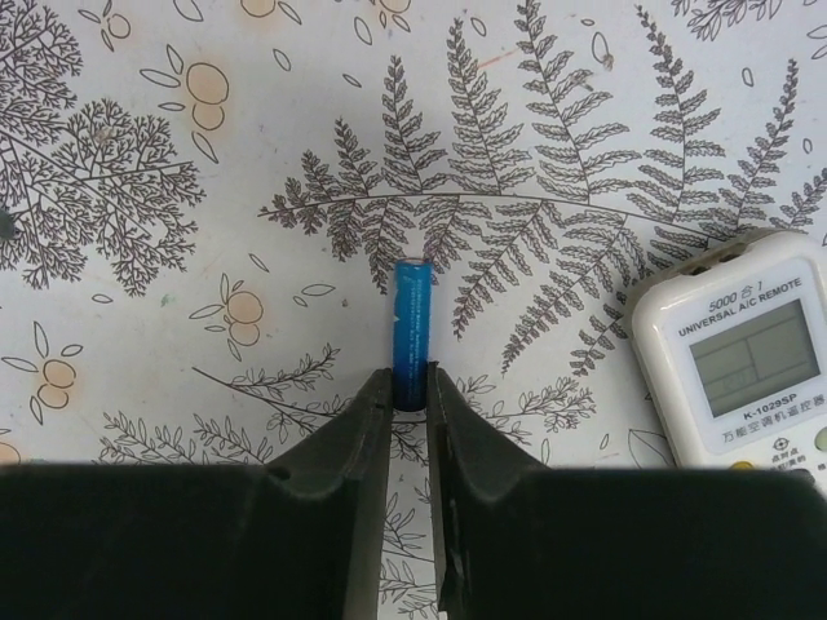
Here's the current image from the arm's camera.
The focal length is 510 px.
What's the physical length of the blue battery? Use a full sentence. Based on the photo, the length of the blue battery is estimated at 45 millimetres.
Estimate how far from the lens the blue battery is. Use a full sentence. The depth of the blue battery is 141 millimetres.
